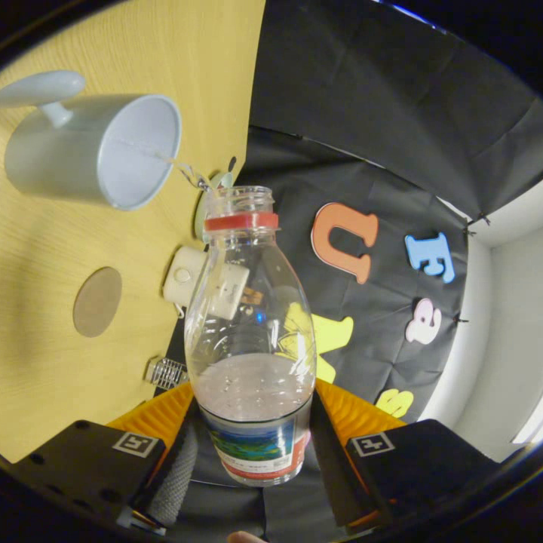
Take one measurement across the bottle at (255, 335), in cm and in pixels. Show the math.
True span ≈ 5.5 cm
Opposite edges: (185, 344), (312, 328)
Span in the image = √((312 − 185)² + (344 − 328)²) = 128 px
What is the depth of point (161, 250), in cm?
49.7
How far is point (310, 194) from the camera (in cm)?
94.1
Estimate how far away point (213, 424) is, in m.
0.098
